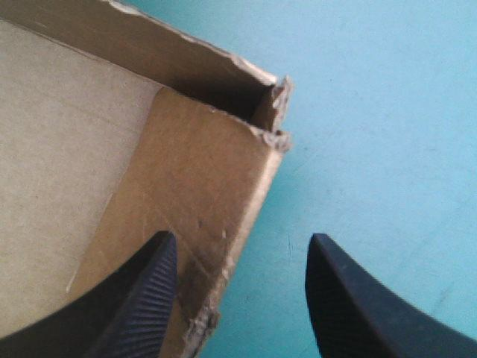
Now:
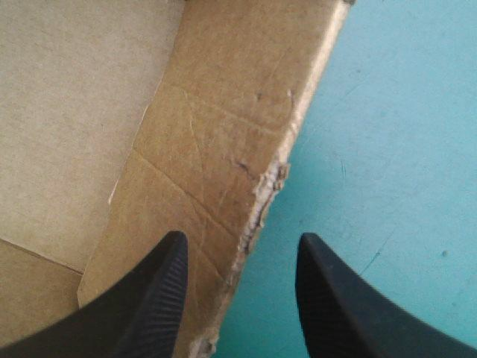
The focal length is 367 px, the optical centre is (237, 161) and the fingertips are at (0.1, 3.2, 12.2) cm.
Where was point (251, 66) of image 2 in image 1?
[198, 187]
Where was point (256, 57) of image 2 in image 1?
[202, 179]
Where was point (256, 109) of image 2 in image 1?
[196, 237]
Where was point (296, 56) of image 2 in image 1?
[232, 195]
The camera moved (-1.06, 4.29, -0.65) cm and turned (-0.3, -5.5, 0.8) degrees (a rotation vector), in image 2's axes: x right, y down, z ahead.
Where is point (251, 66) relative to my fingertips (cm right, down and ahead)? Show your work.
Match in image 1: (198, 187)
Lens distortion: small
Without the rotation = (198, 187) rotated by (0.3, 5.5, -0.8) degrees = (234, 185)
Parallax in y = 185 - 66 = 119 px
Pixels from centre = 185 - 161 = 24 px
Depth = (focal length · move down - pixels from centre · move ahead) / parallax = (367 · 4.29 - 24 · (-0.65)) / 119 = (1574.43 - (-15.6)) / 119 = 1590.03 / 119 = 13.4 cm
Right of the camera = (x - centre x) · depth / focal length = (251 - 237) · 13.4 / 367 = 0.5 cm
Down from the camera = (y - centre y) · depth / focal length = (66 - 161) · 13.4 / 367 = -3.5 cm
Offset = (right, down, depth) - fingertips = (0.5, -3.5, 13.4) - (0.1, 3.2, 12.2) = (0.4, -6.7, 1.2) cm
Would the fingertips close on that exact spot? no
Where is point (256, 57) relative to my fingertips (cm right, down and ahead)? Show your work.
Match in image 1: (202, 179)
Lens distortion: small
Without the rotation = (202, 179) rotated by (0.3, 5.5, -0.8) degrees = (238, 177)
Parallax in y = 177 - 57 = 120 px
Pixels from centre = 177 - 161 = 16 px
Depth = (focal length · move down - pixels from centre · move ahead) / parallax = (367 · 4.29 - 16 · (-0.65)) / 120 = (1574.43 - (-10.4)) / 120 = 1584.83 / 120 = 13.2 cm
Right of the camera = (x - centre x) · depth / focal length = (256 - 237) · 13.2 / 367 = 0.7 cm
Down from the camera = (y - centre y) · depth / focal length = (57 - 161) · 13.2 / 367 = -3.7 cm
Offset = (right, down, depth) - fingertips = (0.7, -3.7, 13.2) - (0.1, 3.2, 12.2) = (0.6, -6.9, 1.0) cm
Would the fingertips close on that exact spot? no
